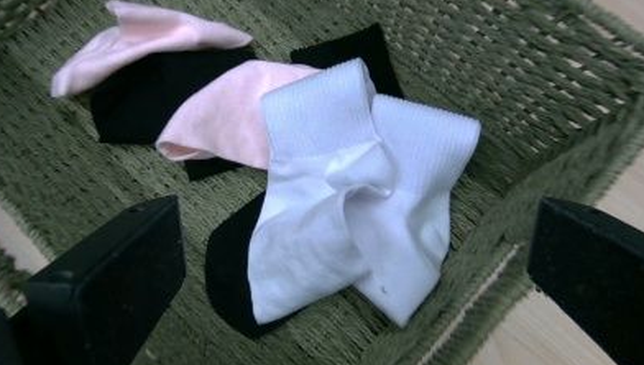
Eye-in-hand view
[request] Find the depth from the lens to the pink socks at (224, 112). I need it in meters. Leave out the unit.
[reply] 0.245
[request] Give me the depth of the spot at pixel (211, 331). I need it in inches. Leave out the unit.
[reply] 9.3
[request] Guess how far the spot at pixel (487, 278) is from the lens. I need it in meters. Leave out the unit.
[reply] 0.168
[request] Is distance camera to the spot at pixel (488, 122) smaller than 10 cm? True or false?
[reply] False.
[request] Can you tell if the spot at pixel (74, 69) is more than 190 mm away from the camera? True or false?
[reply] True.
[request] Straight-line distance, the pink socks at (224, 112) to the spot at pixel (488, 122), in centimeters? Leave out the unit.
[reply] 19.0
